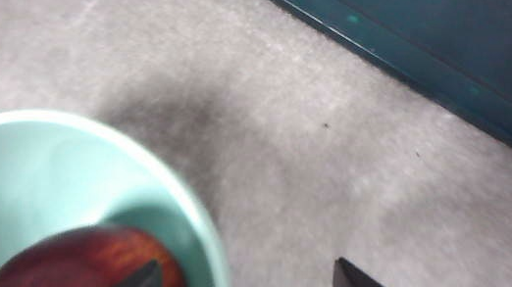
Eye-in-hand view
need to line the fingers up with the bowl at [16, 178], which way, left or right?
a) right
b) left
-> b
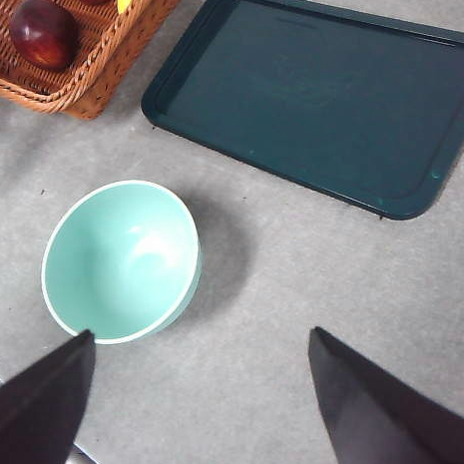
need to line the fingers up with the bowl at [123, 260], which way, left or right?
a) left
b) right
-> a
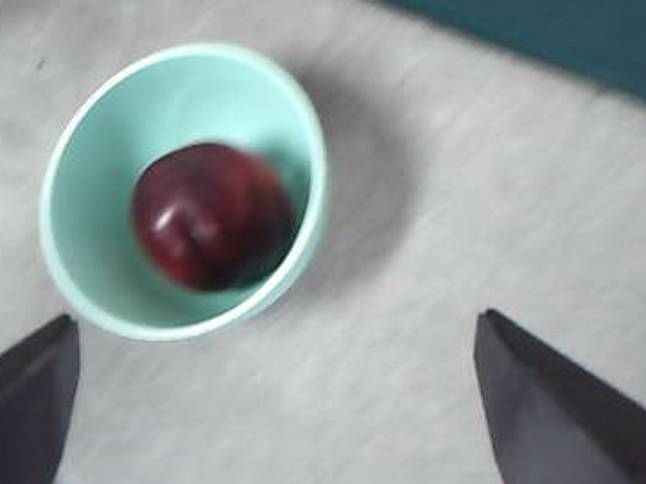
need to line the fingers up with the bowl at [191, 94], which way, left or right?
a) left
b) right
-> a
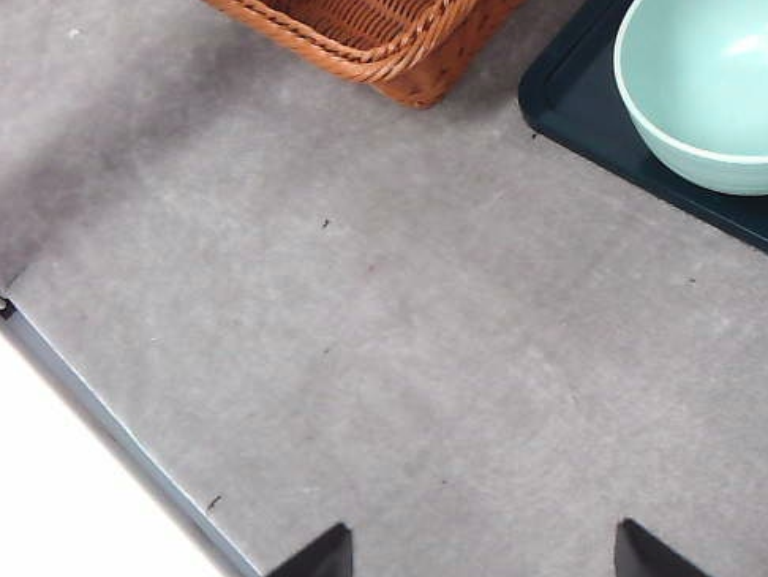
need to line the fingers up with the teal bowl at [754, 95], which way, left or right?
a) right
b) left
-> a
